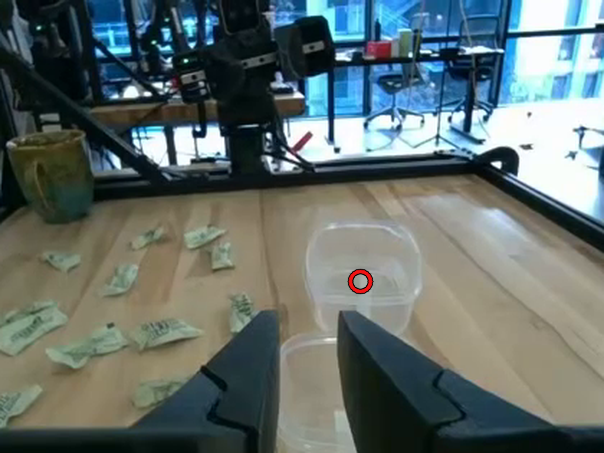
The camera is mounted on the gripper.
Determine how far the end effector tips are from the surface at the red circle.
35.3 centimeters
